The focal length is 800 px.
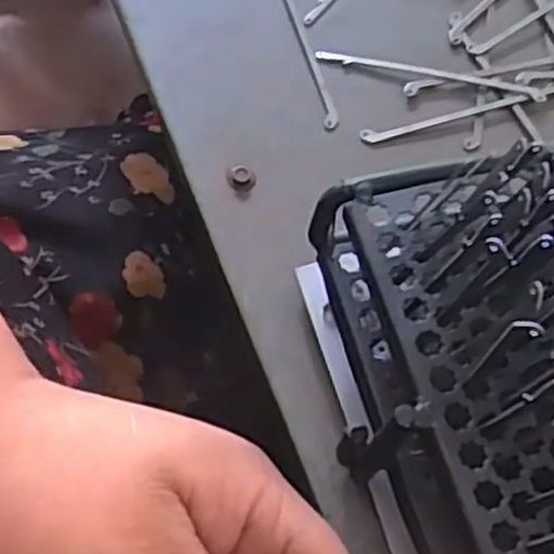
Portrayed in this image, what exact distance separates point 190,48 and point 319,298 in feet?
0.51

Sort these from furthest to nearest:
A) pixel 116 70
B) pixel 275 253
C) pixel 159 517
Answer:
pixel 116 70, pixel 275 253, pixel 159 517

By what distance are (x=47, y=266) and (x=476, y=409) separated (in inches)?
8.97

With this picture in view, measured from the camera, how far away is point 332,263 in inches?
12.16

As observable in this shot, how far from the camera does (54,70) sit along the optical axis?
3.255 ft

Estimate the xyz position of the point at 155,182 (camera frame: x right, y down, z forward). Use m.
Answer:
(-0.071, -0.055, 0.456)

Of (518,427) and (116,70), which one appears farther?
(116,70)

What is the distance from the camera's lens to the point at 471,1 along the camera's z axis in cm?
43.2

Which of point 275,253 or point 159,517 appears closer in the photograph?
point 159,517

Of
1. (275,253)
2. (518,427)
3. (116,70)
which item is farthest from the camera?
(116,70)

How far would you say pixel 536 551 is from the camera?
240 mm

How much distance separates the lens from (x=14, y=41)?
985 mm

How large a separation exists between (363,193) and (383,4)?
7.46 inches

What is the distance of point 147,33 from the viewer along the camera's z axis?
1.332 feet

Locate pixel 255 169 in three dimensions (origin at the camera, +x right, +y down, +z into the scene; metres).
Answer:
(-0.011, -0.051, 0.381)

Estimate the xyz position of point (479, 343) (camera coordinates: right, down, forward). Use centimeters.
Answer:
(6.3, 2.1, 26.2)

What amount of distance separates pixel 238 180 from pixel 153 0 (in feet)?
0.40

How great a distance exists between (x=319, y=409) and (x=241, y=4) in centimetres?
22.1

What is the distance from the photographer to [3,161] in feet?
1.45

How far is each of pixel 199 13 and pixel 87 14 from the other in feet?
2.15

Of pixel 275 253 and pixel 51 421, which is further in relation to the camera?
pixel 275 253

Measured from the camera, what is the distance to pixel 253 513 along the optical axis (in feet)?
0.67

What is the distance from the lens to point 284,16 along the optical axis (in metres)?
0.42
